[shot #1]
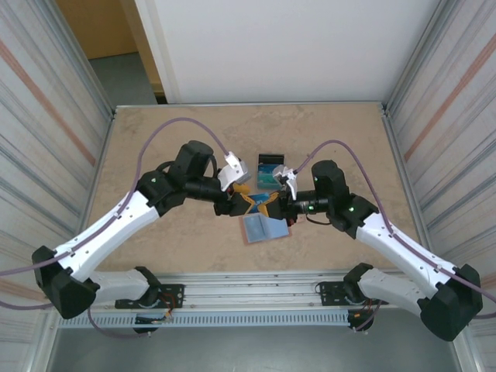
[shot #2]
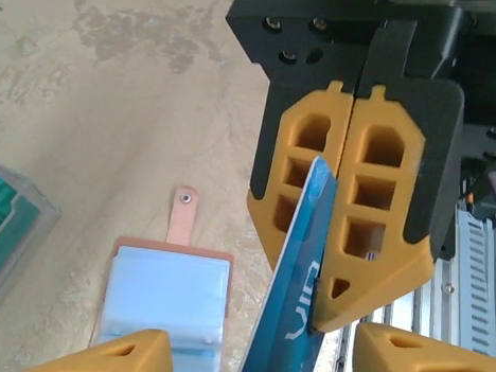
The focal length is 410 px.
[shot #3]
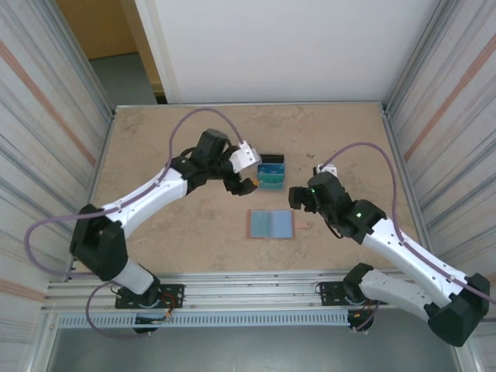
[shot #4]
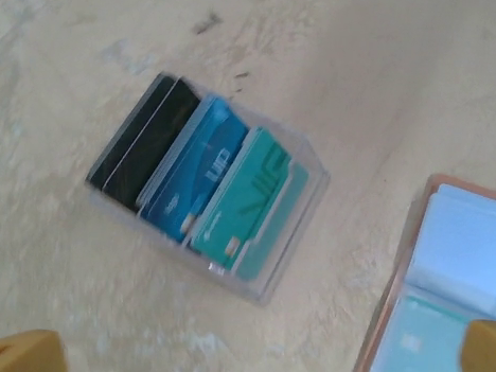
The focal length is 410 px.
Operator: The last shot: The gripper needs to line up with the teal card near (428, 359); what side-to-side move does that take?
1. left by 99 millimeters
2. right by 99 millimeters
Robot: 2.
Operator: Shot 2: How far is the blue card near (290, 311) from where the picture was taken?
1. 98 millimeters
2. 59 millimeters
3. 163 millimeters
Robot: 1.
